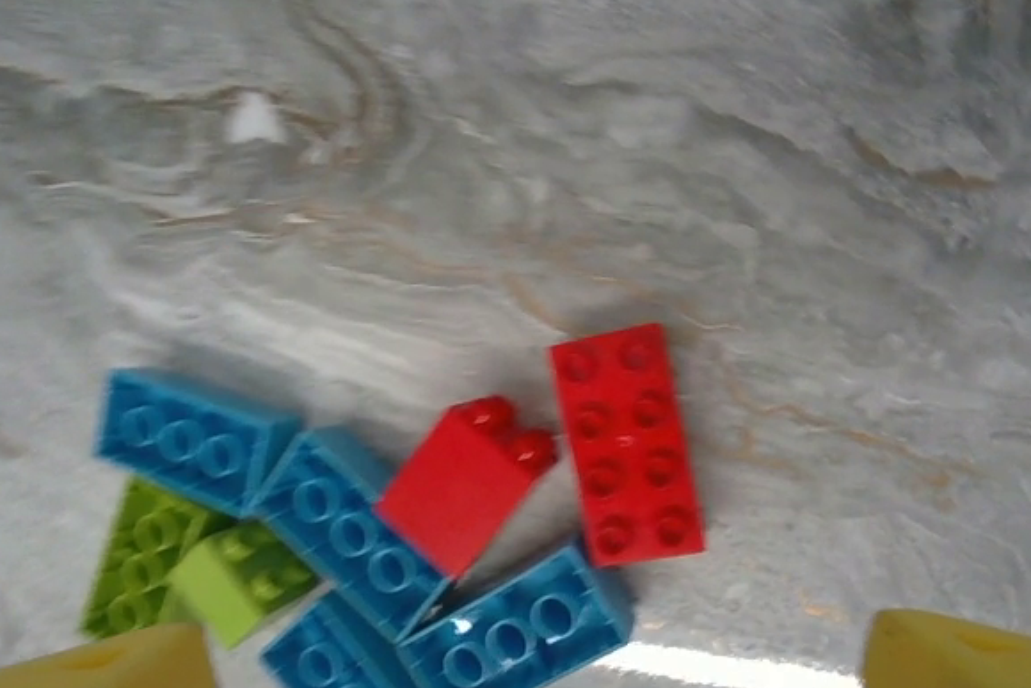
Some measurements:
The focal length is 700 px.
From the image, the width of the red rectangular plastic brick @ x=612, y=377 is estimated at 3.0 centimetres.
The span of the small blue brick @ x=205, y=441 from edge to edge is 3.6 centimetres.
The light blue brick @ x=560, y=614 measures 3.0 centimetres across.
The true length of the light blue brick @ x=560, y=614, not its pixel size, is 6.8 centimetres.
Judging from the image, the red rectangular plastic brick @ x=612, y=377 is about 6.3 centimetres long.
